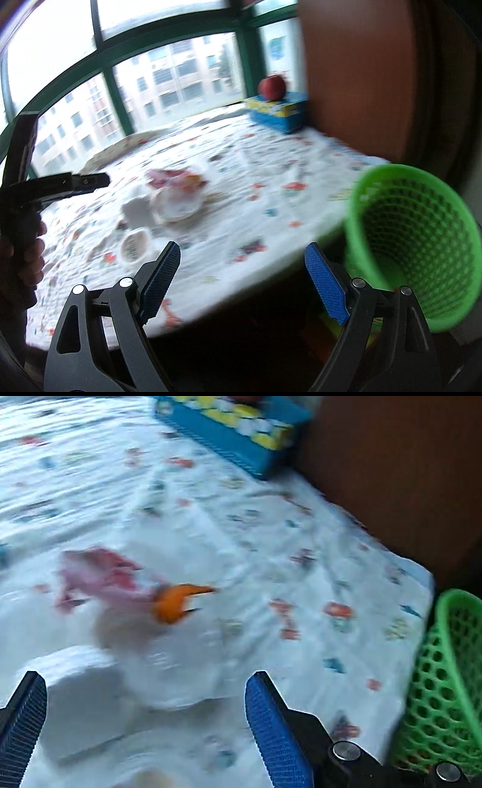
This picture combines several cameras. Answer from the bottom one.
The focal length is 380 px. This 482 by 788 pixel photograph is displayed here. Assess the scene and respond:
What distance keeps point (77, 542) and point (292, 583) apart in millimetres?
223

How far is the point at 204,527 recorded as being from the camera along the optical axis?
410 millimetres

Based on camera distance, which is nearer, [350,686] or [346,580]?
[350,686]

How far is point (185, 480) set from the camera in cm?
46.5

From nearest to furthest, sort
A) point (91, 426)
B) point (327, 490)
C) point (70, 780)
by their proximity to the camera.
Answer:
point (70, 780), point (91, 426), point (327, 490)

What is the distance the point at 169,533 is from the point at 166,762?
0.771ft

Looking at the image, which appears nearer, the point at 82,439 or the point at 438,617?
the point at 438,617

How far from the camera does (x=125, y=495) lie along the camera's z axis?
401 mm

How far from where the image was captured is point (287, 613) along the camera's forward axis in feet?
1.217

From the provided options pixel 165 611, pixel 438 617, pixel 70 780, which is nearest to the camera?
pixel 70 780

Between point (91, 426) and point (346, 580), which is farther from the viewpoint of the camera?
point (91, 426)

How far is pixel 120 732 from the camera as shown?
226 mm

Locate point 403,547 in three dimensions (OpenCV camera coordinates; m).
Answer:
(0.248, -0.062, 0.531)

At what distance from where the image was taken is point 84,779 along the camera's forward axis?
7.97 inches

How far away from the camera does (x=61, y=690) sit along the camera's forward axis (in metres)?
0.179

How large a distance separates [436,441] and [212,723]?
443mm

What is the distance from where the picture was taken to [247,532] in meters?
0.436

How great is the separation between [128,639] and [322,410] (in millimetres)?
431

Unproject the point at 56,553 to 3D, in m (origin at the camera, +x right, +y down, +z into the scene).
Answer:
(-0.165, -0.035, 0.311)

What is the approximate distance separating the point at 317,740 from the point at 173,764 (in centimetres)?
17.6

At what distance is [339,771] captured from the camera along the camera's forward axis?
7.9cm

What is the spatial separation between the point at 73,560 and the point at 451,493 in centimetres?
48.0

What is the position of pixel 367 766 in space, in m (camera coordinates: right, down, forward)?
(0.032, 0.040, 0.079)
